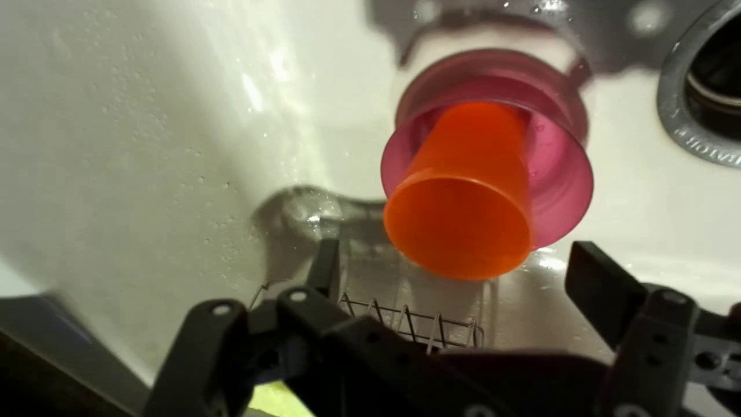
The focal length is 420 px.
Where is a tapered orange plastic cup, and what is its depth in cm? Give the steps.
Pixel: (456, 213)
Opposite edges: (452, 107), (459, 279)
Size in the image = √((459 - 452)² + (279 - 107)²) = 172 px
Real size ≈ 9.7 cm
Depth = focal length · real size / size in the image = 420 · 9.7 / 172 = 23.7 cm
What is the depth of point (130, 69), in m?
0.242
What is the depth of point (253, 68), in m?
0.285
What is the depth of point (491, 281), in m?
0.346
